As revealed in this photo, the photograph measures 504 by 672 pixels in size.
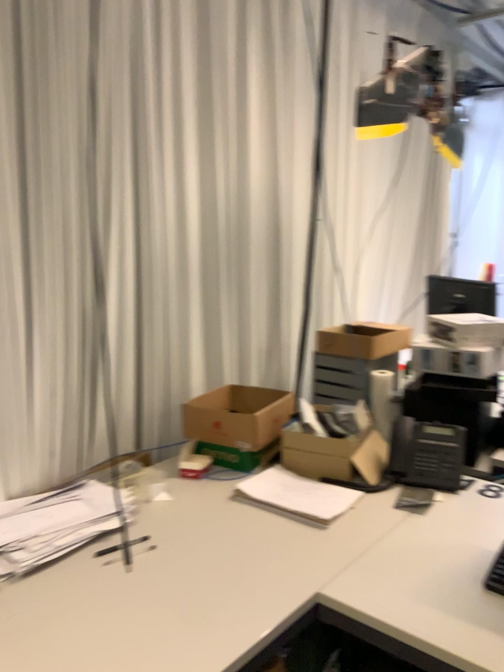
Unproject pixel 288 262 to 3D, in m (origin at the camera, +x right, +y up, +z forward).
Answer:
(0.17, 0.34, 2.68)

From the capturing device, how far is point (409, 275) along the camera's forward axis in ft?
13.3

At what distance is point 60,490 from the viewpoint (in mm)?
1610

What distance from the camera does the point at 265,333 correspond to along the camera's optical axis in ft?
8.42

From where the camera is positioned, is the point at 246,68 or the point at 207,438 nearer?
the point at 207,438

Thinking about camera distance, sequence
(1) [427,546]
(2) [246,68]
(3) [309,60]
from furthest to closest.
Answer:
(3) [309,60]
(2) [246,68]
(1) [427,546]

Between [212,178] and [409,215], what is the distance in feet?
6.85

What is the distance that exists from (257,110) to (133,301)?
1.02 meters

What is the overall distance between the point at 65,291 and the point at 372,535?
44.7 inches

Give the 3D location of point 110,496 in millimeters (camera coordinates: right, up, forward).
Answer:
(-393, -446, 1556)

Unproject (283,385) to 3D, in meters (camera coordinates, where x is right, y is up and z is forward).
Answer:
(0.15, -0.25, 2.75)

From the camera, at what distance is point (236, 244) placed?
239 centimetres

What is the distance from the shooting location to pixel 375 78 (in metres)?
2.44

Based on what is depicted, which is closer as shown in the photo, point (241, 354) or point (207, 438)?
point (207, 438)

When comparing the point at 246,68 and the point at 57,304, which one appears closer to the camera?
the point at 57,304

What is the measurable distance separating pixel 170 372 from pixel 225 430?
451 millimetres

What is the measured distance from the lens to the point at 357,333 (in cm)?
237

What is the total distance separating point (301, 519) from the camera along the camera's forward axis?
1488mm

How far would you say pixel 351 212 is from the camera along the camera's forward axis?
3.25 meters

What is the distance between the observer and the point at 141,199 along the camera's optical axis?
1971 millimetres

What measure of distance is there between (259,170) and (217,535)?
1.59m

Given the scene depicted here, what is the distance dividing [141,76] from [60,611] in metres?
1.62

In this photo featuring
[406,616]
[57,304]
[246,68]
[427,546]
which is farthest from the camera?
[246,68]
